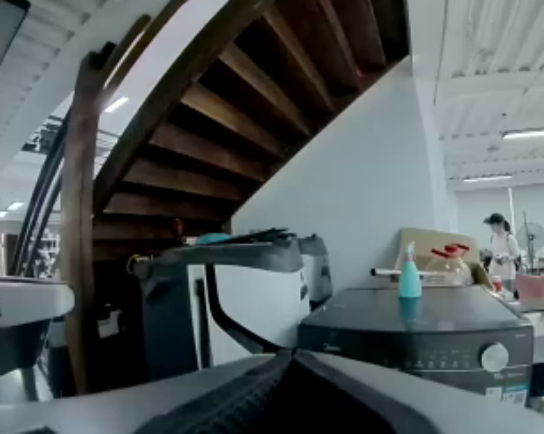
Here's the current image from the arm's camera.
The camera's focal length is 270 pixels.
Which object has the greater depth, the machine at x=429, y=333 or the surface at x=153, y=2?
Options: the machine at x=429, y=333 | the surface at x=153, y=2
the surface at x=153, y=2
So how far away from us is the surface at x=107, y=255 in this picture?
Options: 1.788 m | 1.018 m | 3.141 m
1.788 m
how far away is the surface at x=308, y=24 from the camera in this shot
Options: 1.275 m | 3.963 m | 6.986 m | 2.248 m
1.275 m
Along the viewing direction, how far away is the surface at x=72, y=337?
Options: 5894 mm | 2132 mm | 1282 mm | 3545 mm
1282 mm
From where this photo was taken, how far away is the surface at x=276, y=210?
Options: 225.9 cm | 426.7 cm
225.9 cm
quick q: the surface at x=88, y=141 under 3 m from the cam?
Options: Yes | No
Yes
